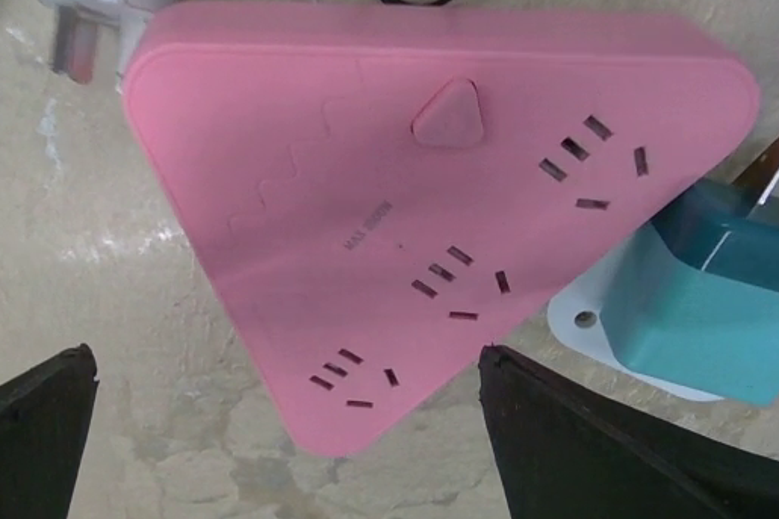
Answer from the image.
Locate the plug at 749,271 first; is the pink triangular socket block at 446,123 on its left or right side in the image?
left

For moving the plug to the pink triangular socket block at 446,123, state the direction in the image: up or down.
up

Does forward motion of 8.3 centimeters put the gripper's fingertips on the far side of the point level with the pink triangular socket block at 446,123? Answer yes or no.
yes

